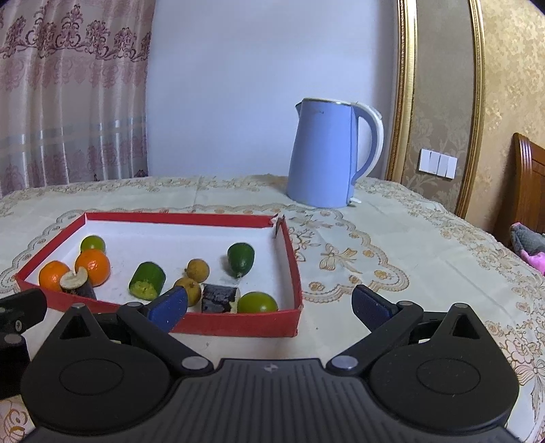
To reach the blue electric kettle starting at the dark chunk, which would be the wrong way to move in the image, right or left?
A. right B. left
B.
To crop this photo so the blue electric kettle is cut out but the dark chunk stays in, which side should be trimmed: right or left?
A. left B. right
B.
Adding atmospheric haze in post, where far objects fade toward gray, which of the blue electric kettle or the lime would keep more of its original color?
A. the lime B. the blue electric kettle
A.
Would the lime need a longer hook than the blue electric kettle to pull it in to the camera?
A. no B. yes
A.
